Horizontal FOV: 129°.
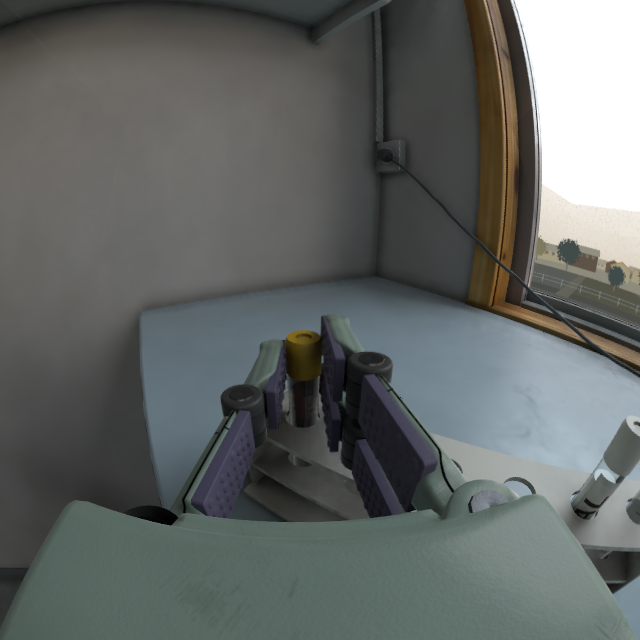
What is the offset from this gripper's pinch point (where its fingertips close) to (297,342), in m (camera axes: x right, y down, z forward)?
(-0.003, -0.014, 0.000)

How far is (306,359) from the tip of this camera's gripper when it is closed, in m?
0.006

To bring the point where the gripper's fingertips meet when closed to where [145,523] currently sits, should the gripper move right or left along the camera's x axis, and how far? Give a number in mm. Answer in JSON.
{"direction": "left", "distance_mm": 18}

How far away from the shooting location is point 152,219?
0.441 metres

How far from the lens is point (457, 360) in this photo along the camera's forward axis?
331mm

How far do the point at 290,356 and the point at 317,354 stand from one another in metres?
0.013

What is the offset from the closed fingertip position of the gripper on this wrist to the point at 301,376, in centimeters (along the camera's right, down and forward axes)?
(-0.1, 0.3, 0.4)

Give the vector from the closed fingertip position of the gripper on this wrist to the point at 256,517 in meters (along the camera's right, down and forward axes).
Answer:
(-0.031, 0.095, 0.011)

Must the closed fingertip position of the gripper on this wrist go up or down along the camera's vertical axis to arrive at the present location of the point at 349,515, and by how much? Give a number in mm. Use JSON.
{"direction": "down", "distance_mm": 76}

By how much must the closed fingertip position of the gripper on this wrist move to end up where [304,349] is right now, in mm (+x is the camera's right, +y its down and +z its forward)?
(0, -11, -1)

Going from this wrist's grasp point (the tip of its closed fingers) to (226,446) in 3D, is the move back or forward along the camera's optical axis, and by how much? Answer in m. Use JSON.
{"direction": "back", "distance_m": 0.060}

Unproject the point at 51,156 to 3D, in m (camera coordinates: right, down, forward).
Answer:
(-0.477, -0.290, 0.279)

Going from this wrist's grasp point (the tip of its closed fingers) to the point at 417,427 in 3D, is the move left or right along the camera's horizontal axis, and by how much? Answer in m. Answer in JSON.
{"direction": "right", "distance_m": 0.029}

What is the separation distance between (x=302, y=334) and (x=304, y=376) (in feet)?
0.067

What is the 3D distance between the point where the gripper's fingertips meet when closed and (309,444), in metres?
0.037

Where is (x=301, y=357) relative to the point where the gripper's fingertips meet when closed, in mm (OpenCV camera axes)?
(-1, -7, 0)

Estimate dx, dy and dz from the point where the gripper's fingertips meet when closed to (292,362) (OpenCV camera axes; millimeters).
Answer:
(-6, -4, 3)

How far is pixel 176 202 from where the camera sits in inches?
17.98

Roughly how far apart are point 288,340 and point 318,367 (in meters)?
0.020

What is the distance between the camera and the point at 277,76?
0.460m
